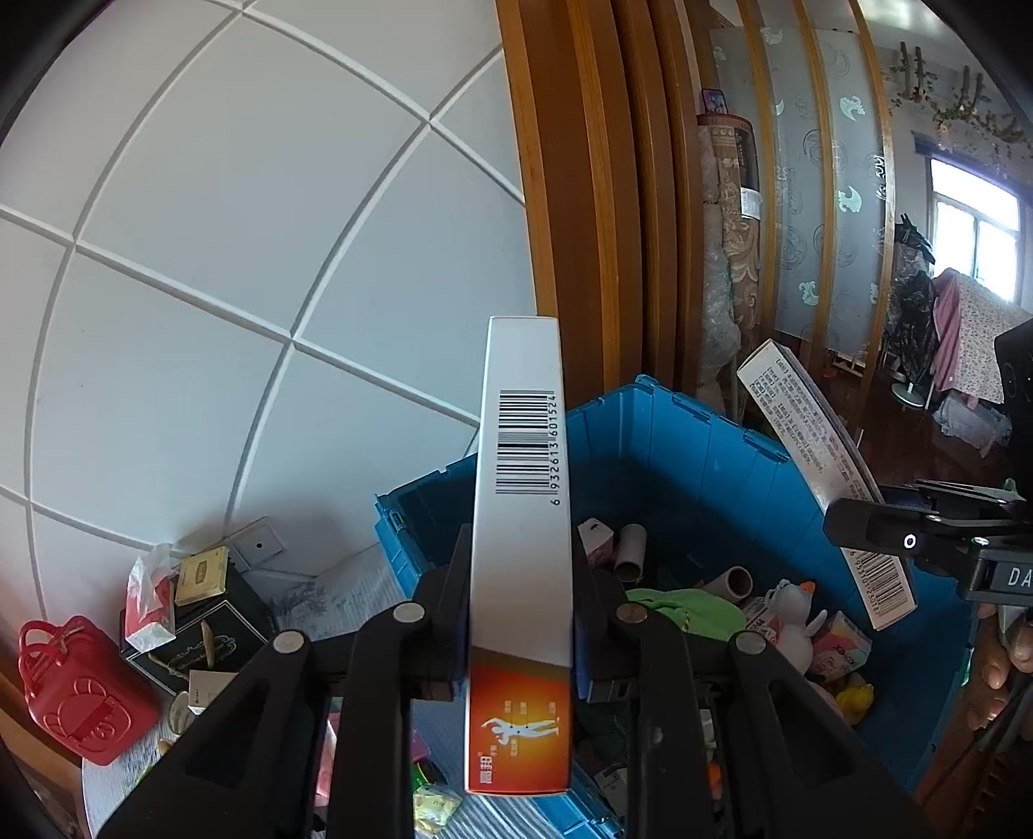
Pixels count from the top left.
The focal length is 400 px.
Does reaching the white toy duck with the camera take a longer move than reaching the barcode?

yes

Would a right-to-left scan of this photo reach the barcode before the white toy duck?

no

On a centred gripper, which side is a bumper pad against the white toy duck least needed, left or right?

left

